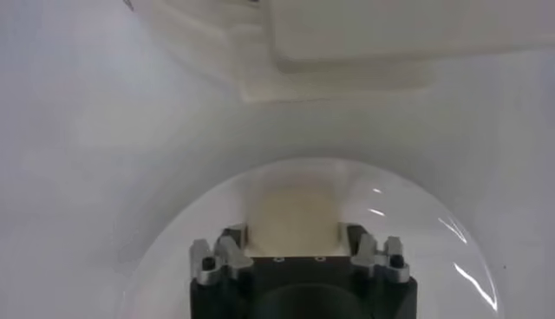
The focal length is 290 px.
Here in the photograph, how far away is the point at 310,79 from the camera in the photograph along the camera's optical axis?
0.24m

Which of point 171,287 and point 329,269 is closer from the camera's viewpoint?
point 329,269

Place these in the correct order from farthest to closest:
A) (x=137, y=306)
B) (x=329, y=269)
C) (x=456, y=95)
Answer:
1. (x=456, y=95)
2. (x=137, y=306)
3. (x=329, y=269)

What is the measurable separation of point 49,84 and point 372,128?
27.0 centimetres

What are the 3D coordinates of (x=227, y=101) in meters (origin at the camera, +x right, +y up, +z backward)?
(-0.044, 0.053, -0.240)

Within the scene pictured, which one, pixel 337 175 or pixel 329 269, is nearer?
pixel 329 269

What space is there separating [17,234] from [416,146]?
339 mm

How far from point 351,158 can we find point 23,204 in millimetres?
271

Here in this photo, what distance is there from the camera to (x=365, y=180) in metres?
0.22

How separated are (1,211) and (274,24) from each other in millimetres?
268

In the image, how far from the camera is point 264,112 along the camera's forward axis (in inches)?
9.53

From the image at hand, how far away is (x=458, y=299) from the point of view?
9.05 inches

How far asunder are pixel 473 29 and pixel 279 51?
17.9 cm

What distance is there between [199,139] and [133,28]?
10.8 cm

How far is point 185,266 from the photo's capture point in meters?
0.22

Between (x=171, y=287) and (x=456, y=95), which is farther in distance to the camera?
(x=456, y=95)

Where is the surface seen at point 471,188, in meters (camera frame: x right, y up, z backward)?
(0.172, -0.021, -0.255)

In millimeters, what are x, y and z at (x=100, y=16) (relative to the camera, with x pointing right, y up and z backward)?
(-148, 122, -233)

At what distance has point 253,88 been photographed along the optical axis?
0.792 ft

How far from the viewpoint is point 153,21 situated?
9.29 inches

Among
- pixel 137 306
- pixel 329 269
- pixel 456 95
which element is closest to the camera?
pixel 329 269

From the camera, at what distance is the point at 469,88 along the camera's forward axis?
25.6 centimetres

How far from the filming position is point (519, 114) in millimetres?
260
